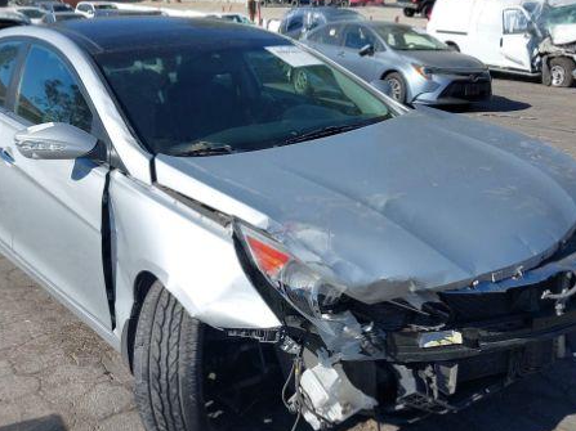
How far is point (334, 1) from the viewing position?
53.0 m

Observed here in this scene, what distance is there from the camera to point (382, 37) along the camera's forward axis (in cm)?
1330

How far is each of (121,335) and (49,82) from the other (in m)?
1.51

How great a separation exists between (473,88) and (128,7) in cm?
1611

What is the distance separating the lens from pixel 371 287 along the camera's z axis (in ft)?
8.34

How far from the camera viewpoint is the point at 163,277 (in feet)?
9.49

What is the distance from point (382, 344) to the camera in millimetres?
2580

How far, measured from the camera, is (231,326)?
266 cm

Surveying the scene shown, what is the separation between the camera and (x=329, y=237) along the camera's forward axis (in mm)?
2689

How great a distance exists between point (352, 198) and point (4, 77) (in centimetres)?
254

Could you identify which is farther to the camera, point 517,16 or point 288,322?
point 517,16

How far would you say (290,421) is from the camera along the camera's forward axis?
3.42 metres

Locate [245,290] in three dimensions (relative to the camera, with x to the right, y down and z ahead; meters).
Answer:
(-0.15, 0.26, 2.65)

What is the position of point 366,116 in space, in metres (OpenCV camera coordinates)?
(0.43, -0.54, 4.10)

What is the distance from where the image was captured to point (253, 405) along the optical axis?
3.47m

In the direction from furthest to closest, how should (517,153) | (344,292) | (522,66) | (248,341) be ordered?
1. (522,66)
2. (517,153)
3. (248,341)
4. (344,292)

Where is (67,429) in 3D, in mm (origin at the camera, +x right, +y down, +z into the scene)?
(-1009, 980, 3414)

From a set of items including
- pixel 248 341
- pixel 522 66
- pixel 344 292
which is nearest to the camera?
pixel 344 292

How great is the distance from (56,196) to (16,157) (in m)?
0.53

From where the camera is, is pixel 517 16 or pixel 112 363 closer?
pixel 112 363

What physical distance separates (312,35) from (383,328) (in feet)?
42.6

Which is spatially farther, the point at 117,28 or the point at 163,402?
the point at 117,28

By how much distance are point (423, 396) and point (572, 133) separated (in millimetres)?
8807
